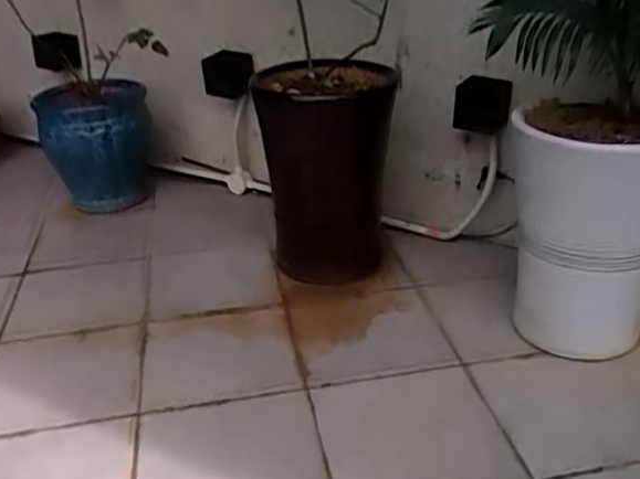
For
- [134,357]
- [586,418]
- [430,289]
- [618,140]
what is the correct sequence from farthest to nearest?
[430,289], [134,357], [586,418], [618,140]

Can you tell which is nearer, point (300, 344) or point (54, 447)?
point (54, 447)

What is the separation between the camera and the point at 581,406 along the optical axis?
1.17 m

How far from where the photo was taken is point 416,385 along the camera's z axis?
1.25m

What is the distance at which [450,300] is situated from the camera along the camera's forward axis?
1477 millimetres

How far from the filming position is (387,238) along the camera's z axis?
1.84 metres

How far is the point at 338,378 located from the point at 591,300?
1.593ft

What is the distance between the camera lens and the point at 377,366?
1.30 metres

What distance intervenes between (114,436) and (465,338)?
2.232 ft

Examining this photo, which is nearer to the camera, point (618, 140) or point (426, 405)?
point (618, 140)

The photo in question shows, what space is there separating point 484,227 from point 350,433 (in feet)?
2.47

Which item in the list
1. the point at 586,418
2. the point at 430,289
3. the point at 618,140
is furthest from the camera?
the point at 430,289

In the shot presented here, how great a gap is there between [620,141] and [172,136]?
52.46 inches

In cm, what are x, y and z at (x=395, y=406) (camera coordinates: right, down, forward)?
(13.3, 29.6, 122.2)

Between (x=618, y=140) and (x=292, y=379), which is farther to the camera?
(x=292, y=379)

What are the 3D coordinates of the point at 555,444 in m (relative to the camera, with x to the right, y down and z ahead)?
(0.415, 0.361, 1.206)

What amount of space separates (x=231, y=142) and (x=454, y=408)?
3.485ft

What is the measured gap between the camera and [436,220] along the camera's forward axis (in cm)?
188.8

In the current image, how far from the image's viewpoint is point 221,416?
1.20 meters

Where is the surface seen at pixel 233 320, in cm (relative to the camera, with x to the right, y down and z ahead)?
(-17.9, 16.9, 144.6)

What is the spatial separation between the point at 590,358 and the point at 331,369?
0.48 metres

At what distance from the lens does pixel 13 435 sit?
1.20 metres

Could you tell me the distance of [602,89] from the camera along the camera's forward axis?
4.130 ft
